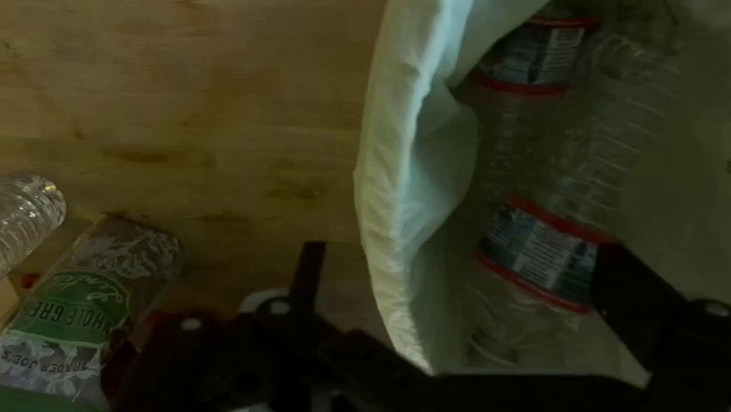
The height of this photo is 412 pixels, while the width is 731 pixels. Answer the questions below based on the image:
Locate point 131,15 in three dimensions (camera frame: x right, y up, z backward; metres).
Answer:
(-0.171, 0.139, -0.360)

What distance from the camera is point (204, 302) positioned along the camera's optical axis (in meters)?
0.531

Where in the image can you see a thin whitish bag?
(388, 190)

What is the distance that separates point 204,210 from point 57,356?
16.4cm

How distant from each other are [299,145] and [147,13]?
5.75 inches

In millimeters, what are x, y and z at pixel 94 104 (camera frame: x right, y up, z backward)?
(-222, 84, -406)

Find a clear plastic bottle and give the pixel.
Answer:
(539,257)

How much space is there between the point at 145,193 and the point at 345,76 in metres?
0.222

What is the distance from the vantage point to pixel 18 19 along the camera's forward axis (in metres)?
0.371

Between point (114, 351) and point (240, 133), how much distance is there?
0.199 m

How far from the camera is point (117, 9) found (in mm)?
359

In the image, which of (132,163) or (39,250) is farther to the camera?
(39,250)

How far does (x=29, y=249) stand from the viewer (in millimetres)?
433

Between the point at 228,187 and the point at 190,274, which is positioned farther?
the point at 190,274

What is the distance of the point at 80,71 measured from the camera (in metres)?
0.390

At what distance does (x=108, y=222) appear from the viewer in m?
0.465

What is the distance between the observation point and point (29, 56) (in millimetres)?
388

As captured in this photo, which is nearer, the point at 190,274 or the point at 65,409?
the point at 65,409

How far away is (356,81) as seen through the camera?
37.1 centimetres
